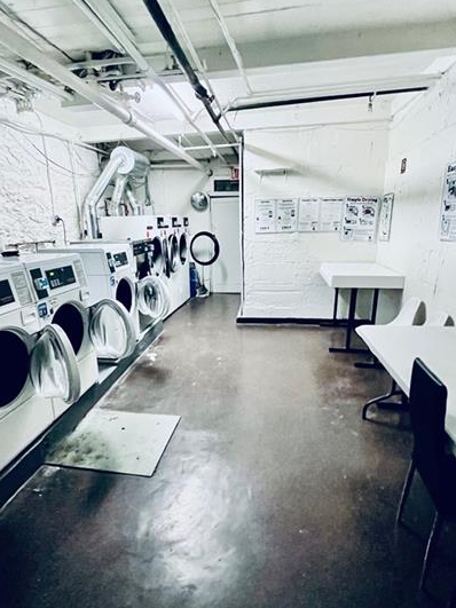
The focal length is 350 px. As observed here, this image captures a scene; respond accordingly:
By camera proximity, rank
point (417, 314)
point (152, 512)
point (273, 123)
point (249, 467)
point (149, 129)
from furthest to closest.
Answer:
point (273, 123) > point (149, 129) > point (417, 314) > point (249, 467) > point (152, 512)

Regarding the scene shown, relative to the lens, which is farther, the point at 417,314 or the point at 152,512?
the point at 417,314

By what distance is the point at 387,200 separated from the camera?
173 inches

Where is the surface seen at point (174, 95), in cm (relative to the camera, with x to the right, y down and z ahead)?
(-45, -172, 297)

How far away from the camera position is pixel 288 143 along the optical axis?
4.64 m

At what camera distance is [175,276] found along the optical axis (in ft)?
19.1

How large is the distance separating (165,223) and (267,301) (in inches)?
75.8

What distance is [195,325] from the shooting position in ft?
16.8

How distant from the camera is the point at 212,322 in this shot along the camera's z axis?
5.27m

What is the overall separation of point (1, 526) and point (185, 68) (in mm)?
2854

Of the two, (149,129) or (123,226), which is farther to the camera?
(123,226)

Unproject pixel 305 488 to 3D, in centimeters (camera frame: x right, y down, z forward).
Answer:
(44, 106, 196)

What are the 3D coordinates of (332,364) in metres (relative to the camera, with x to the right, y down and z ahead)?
(1.08, 0.64, 3.65)

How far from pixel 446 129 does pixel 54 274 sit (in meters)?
3.19

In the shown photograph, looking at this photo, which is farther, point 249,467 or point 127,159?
point 127,159

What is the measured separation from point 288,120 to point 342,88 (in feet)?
4.65

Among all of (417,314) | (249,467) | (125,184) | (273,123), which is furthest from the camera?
(125,184)

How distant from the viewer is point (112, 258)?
321 cm

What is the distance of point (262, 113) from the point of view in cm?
458

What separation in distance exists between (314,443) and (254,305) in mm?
2908

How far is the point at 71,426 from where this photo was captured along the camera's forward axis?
2.43m

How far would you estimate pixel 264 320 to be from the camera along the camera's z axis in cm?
514

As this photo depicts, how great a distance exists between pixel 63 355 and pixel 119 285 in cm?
159
